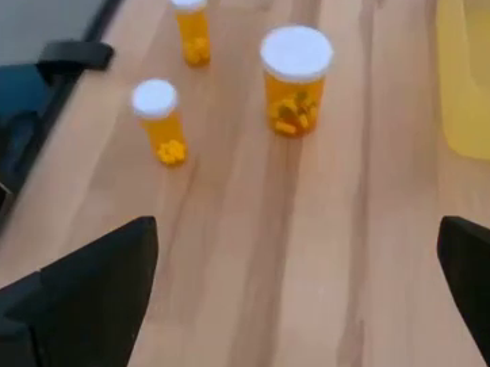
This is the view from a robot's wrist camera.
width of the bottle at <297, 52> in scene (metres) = 0.036
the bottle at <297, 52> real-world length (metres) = 0.076
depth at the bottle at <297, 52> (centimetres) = 27.1
